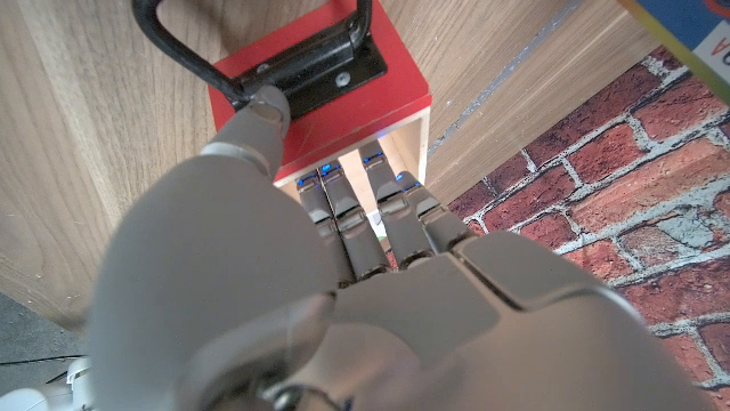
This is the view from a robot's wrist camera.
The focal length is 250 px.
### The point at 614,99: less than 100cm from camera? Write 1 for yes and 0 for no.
1

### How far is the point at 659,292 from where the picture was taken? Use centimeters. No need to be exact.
Around 38cm

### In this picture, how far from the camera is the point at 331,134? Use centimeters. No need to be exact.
Around 14cm

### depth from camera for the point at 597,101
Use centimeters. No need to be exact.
Around 43cm

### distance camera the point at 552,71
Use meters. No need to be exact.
Around 0.32m

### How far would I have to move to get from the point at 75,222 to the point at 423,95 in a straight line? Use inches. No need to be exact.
Around 12in

